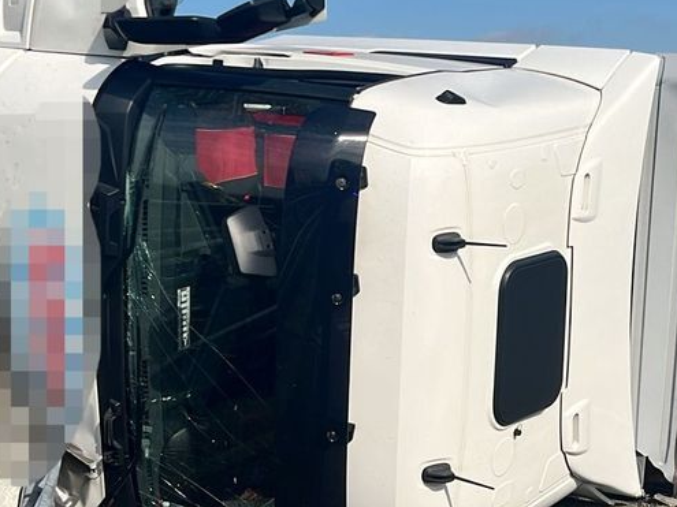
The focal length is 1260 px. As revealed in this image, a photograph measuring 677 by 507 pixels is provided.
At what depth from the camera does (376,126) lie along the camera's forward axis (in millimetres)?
4841

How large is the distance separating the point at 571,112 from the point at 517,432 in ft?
4.64

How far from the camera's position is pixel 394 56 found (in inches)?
252

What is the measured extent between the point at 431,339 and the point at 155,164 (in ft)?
4.22

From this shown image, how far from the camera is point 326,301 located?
481 cm

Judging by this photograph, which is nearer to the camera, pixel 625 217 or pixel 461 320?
pixel 461 320

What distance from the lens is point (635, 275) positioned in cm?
600

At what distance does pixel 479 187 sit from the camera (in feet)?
16.3

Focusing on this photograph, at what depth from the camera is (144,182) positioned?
16.6ft

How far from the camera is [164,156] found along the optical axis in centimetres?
506

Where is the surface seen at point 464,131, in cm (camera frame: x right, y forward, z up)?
(50, 495, 48)

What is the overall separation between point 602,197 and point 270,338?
5.64 ft

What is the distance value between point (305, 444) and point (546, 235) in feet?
4.46

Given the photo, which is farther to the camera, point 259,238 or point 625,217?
point 625,217

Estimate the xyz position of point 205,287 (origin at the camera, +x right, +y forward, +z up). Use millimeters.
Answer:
(-511, 5011, -132)

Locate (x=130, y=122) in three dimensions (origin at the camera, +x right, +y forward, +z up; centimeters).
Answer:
(-81, 511, 52)

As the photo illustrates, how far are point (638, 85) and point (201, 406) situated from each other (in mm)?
2534

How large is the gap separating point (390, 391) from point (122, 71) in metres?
1.75

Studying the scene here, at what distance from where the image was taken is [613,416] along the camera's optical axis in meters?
5.80

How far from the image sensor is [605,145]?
5.63 m
